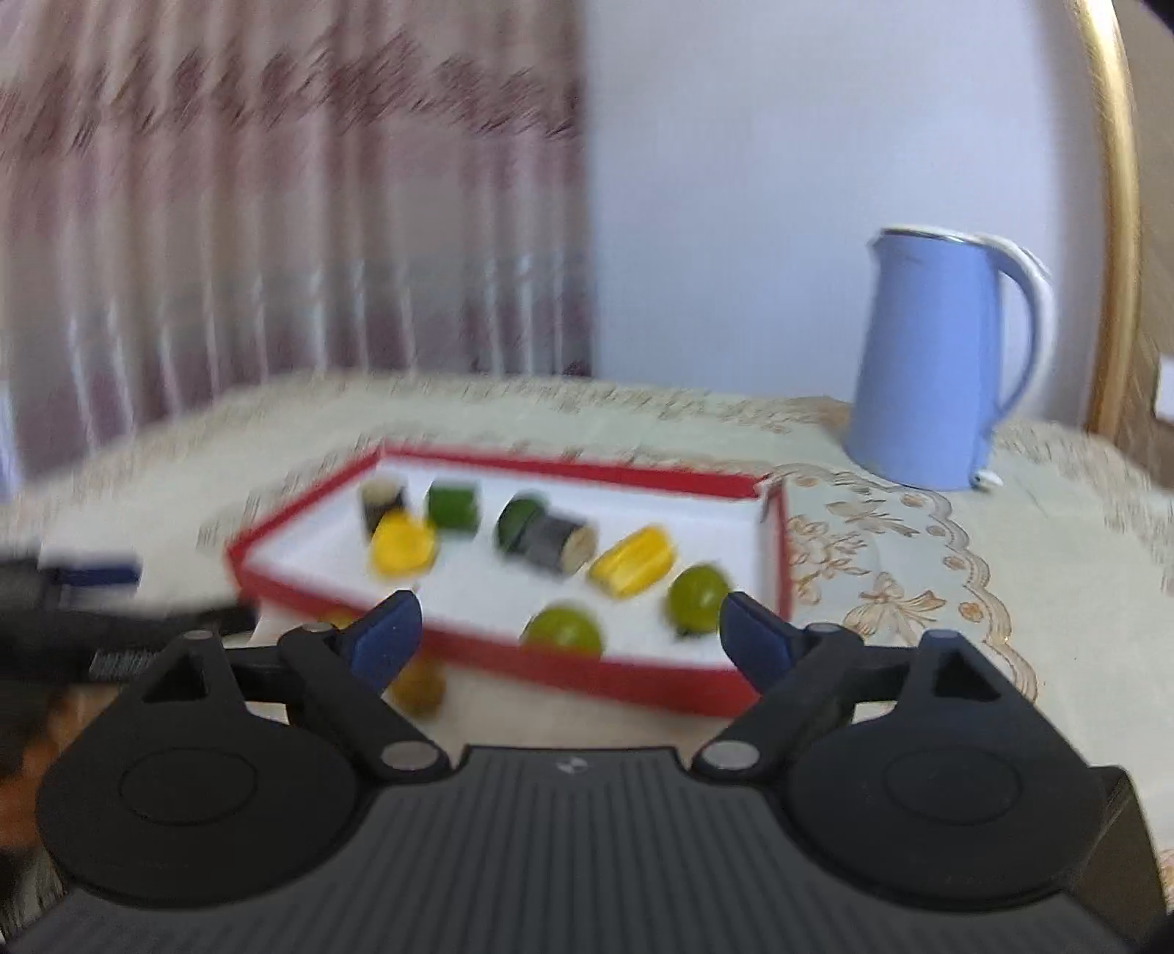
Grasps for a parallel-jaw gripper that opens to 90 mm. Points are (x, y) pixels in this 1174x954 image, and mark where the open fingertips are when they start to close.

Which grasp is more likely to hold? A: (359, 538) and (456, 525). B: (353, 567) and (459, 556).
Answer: B

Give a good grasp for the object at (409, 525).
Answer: [[357, 570], [453, 553]]

